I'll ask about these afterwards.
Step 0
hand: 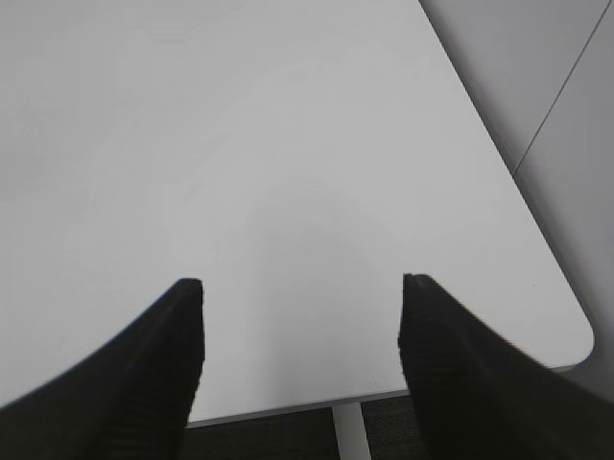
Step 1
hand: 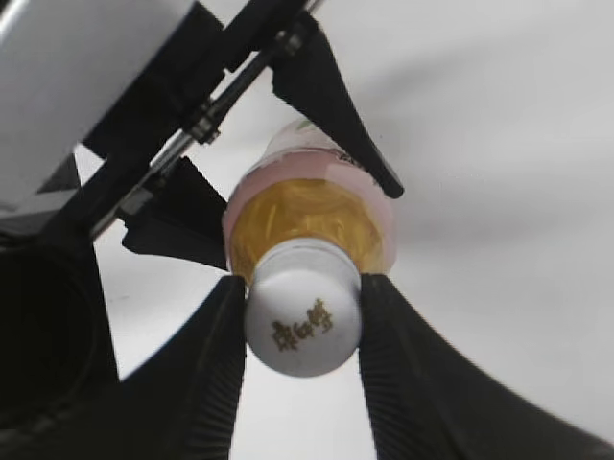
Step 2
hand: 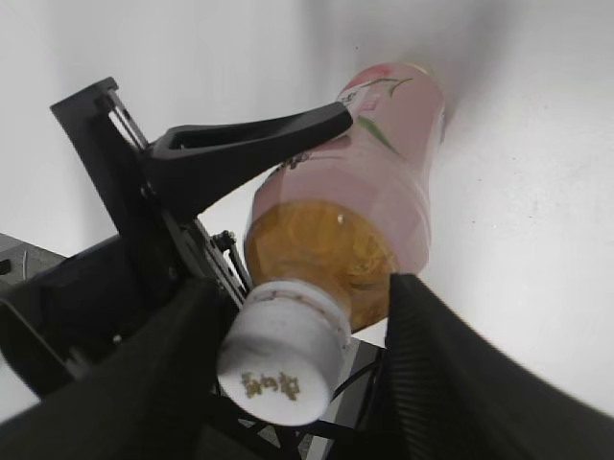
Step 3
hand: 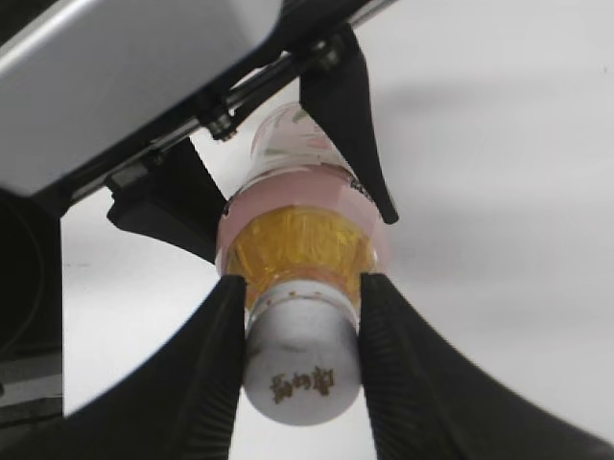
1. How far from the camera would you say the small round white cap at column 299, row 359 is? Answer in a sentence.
The z-distance from the camera to the small round white cap at column 299, row 359 is 10.1 centimeters.
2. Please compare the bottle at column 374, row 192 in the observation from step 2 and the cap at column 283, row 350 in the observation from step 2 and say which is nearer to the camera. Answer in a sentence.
Between the cap at column 283, row 350 in the observation from step 2 and the bottle at column 374, row 192 in the observation from step 2, the nearer to the camera turns out to be the cap.
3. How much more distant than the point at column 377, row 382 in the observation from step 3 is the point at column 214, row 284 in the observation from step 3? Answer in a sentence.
From the camera, the point at column 214, row 284 in the observation from step 3 is more distant than the point at column 377, row 382 in the observation from step 3 by 22.4 centimeters.
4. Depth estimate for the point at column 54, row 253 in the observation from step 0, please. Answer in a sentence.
The point at column 54, row 253 in the observation from step 0 lies at roughly 39.5 centimeters from the camera.
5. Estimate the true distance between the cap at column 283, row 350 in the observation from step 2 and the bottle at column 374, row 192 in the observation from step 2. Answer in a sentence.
The real-world distance between the cap at column 283, row 350 in the observation from step 2 and the bottle at column 374, row 192 in the observation from step 2 is approximately 6.1 centimeters.
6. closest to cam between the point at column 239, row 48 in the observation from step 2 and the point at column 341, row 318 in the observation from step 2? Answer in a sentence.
Depth-wise, of the point at column 239, row 48 in the observation from step 2 and the point at column 341, row 318 in the observation from step 2, the nearer is the point at column 341, row 318 in the observation from step 2.
